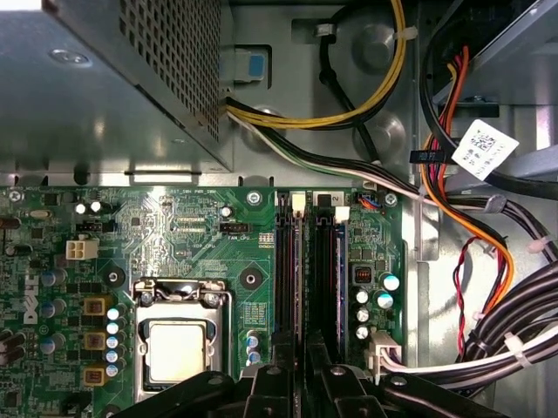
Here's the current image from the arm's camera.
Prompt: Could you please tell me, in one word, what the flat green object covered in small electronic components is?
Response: Motherboard

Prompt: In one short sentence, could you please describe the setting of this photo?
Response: The photo shows the inside of an open metal computer case.

Prompt: Now find how far the spot at pixel (536, 75) is from the processor socket at (180, 347).
Response: 0.212 metres.

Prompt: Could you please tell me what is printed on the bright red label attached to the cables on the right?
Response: The label attached to the cables on the right is white rather than red, and it has a printed code on it.

Prompt: Which of the spot at pixel (470, 308) and the spot at pixel (536, 75) is at the front, depth-wise?
Response: The spot at pixel (536, 75).

